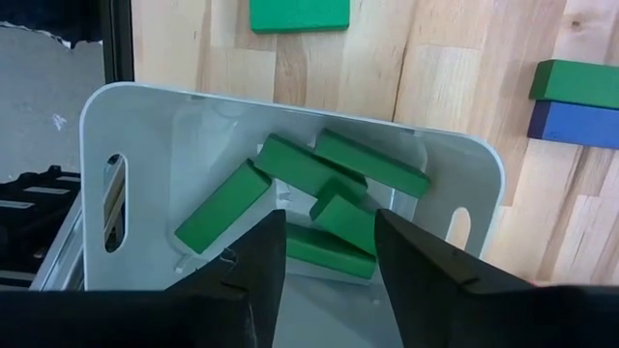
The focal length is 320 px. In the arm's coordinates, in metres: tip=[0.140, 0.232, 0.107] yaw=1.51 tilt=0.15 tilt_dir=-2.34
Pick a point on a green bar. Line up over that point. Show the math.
Green bar: at (286, 160)
Going straight down, the gripper lands at: (341, 161)
Offset right in the image ≈ -0.036 m
Offset up in the image ≈ 0.000 m
Image right, in the arm's axes = (cos(yaw), sin(yaw)) = (cos(1.51), sin(1.51)) = (0.061, 0.998)
Image up, in the arm's axes = (-sin(yaw), cos(yaw)) = (-0.998, 0.061)
Move = offset right × image right + offset up × image up = -0.036 × (0.061, 0.998) + 0.000 × (-0.998, 0.061) = (-0.002, -0.036) m
New position = tip + move = (0.140, 0.232) + (-0.002, -0.036) = (0.138, 0.196) m
Length of the move = √((-0.002)² + (-0.036)²) = 0.036 m
Lined up before moving (within 0.02 m)? 0.036 ≥ 0.02, so no
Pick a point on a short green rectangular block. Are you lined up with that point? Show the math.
Short green rectangular block: at (360, 159)
Going straight down, the gripper lands at: (341, 161)
Offset right in the image ≈ 0.012 m
Offset up in the image ≈ 0.002 m
Image right, in the arm's axes = (cos(yaw), sin(yaw)) = (cos(1.51), sin(1.51)) = (0.061, 0.998)
Image up, in the arm's axes = (-sin(yaw), cos(yaw)) = (-0.998, 0.061)
Move = offset right × image right + offset up × image up = 0.012 × (0.061, 0.998) + 0.002 × (-0.998, 0.061) = (-0.001, 0.012) m
New position = tip + move = (0.140, 0.232) + (-0.001, 0.012) = (0.139, 0.244) m
Length of the move = √((-0.001)² + 0.012²) = 0.012 m
Lined up (within 0.02 m)? 0.012 < 0.02, so yes
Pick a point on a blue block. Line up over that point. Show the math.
Blue block: at (573, 124)
Going straight down, the gripper lands at: (341, 161)
Offset right in the image ≈ 0.144 m
Offset up in the image ≈ 0.024 m
Image right, in the arm's axes = (cos(yaw), sin(yaw)) = (cos(1.51), sin(1.51)) = (0.061, 0.998)
Image up, in the arm's axes = (-sin(yaw), cos(yaw)) = (-0.998, 0.061)
Move = offset right × image right + offset up × image up = 0.144 × (0.061, 0.998) + 0.024 × (-0.998, 0.061) = (-0.015, 0.145) m
New position = tip + move = (0.140, 0.232) + (-0.015, 0.145) = (0.125, 0.377) m
Length of the move = √((-0.015)² + 0.145²) = 0.146 m
Lined up before moving (within 0.02 m)? 0.146 ≥ 0.02, so no
